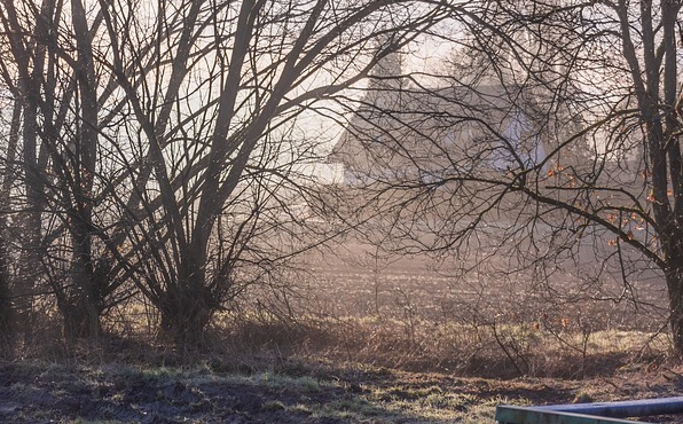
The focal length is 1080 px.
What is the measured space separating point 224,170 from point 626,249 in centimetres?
2485

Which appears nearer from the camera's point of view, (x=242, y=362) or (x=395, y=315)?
(x=242, y=362)

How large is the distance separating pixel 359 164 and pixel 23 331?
5.93 metres

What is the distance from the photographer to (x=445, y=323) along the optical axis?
17717 mm

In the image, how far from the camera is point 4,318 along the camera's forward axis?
15541 mm

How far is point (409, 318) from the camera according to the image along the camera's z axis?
1772cm

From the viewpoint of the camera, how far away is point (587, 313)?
63.8ft

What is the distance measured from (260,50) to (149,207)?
2.78 m

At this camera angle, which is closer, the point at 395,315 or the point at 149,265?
the point at 149,265

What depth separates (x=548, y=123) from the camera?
15170 mm

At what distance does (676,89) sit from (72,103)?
337 inches

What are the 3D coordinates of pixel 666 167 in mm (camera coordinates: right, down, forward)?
(4490, -596, 15574)

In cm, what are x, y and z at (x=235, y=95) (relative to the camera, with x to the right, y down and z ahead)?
(-156, -169, 1582)

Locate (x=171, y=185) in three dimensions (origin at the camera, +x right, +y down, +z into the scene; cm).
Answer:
(-246, -39, 1552)

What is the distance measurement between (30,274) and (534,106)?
754cm

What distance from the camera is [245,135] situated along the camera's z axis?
15693 millimetres

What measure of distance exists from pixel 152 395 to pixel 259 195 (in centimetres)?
510

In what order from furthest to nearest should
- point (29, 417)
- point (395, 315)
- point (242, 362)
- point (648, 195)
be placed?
1. point (395, 315)
2. point (648, 195)
3. point (242, 362)
4. point (29, 417)

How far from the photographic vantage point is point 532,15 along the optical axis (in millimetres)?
14694

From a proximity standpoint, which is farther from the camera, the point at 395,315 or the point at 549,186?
the point at 395,315

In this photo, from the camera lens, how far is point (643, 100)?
14.7 m

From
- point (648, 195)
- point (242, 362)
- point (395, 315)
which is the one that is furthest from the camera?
point (395, 315)

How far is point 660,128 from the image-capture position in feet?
48.5
